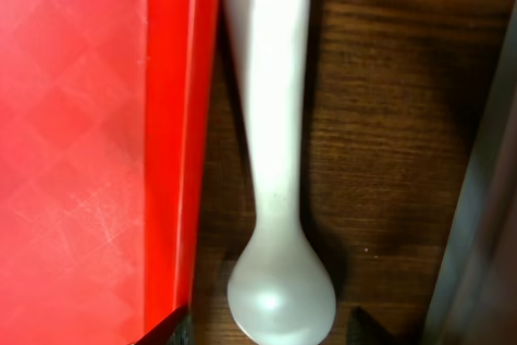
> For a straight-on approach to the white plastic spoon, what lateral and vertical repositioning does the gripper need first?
0.3 cm right and 0.1 cm up
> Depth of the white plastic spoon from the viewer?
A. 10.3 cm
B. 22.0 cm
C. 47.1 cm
A
